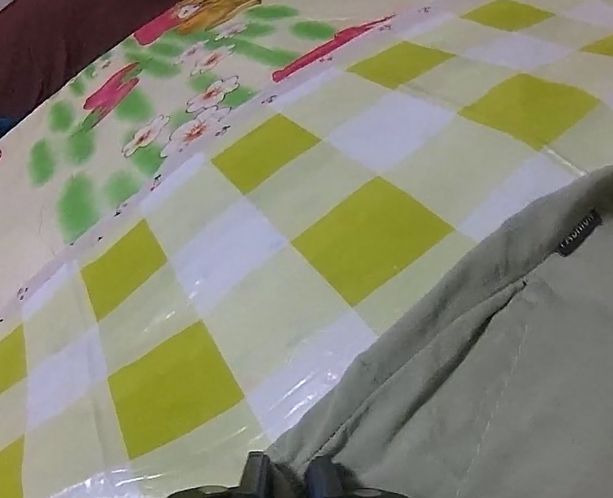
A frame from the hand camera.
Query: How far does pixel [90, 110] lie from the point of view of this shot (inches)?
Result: Looks like 24.2in.
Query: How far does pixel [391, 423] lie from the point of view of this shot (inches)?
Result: Looks like 5.7in.
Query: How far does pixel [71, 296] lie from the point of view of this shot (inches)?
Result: Looks like 11.6in.
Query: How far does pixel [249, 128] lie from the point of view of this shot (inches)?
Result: Looks like 13.3in.
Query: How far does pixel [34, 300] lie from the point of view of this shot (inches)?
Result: Looks like 12.5in.
